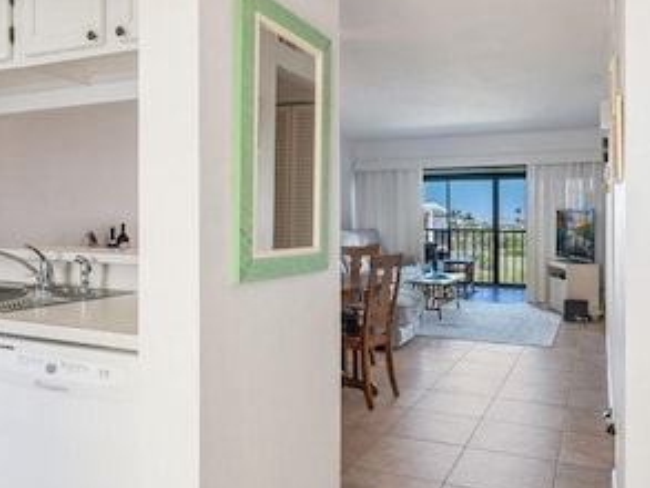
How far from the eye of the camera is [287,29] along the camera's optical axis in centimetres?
166

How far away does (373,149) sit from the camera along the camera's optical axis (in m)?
8.87

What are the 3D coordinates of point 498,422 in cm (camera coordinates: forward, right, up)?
(348, 109, -111)

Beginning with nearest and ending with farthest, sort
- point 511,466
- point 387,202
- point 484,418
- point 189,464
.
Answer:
point 189,464 → point 511,466 → point 484,418 → point 387,202

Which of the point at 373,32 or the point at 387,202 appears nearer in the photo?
the point at 373,32

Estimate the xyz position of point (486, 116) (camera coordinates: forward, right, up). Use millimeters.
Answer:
(6583, 1943, 1514)

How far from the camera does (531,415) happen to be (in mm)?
3594

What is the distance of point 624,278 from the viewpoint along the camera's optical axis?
5.55 feet

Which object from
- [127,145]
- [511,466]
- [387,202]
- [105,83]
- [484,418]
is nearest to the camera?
[105,83]

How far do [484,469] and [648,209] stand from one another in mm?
1761

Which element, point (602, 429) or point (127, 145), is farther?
point (127, 145)

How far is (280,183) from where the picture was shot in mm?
1686

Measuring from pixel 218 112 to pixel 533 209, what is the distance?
288 inches

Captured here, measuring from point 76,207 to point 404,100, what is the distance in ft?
10.7

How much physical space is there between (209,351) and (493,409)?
2.86 metres

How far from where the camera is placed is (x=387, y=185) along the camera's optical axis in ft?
29.1

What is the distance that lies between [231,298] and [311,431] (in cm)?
66

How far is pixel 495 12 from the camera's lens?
3183mm

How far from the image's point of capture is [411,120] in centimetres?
687

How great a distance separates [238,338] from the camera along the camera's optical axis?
1.50m

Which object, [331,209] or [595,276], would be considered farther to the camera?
[595,276]

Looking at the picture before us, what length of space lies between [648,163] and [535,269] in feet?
22.5

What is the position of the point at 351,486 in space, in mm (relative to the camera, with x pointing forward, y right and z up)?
(2672, 136, -1151)
